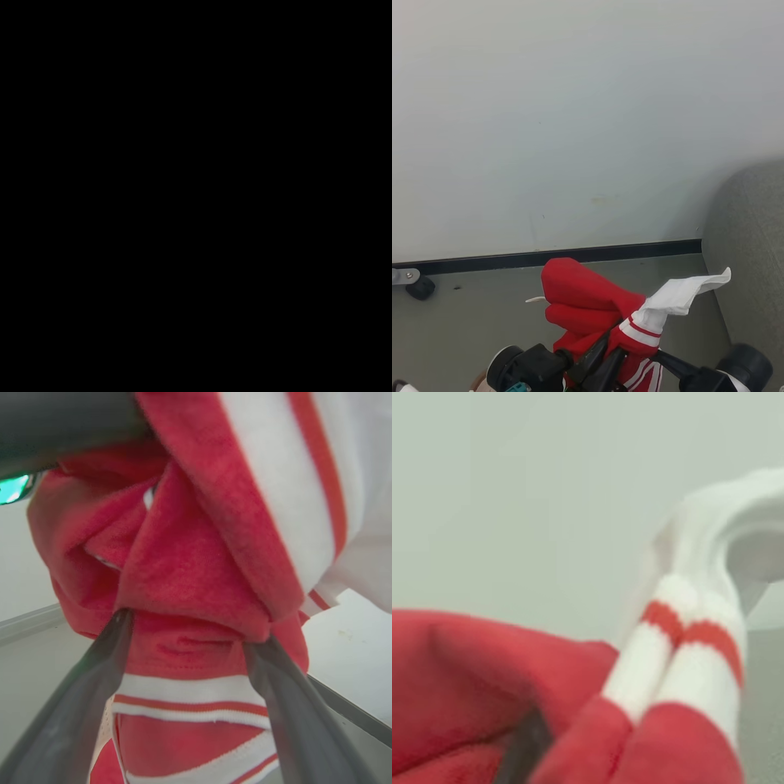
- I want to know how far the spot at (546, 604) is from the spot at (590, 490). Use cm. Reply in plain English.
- It's about 14.5 centimetres.
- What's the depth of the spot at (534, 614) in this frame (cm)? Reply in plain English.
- 78.8 centimetres.
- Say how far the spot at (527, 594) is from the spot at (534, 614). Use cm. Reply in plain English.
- Close to 2.8 centimetres.
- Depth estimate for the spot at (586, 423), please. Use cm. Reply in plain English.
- About 77.2 centimetres.
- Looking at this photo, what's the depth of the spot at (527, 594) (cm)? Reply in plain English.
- 77.8 centimetres, roughly.
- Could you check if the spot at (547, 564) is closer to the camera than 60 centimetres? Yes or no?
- no
